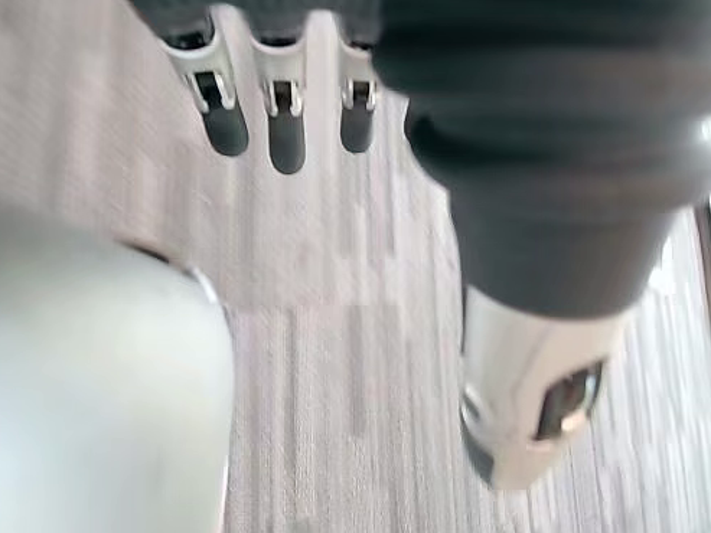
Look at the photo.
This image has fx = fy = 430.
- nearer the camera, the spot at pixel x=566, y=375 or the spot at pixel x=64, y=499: spot at pixel x=64, y=499
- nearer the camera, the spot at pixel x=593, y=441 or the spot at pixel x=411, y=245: spot at pixel x=411, y=245
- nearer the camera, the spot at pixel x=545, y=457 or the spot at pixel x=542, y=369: spot at pixel x=542, y=369
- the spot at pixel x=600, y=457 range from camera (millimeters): 1100
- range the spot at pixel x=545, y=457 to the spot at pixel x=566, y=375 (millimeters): 36
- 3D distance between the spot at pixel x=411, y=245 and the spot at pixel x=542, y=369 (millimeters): 735
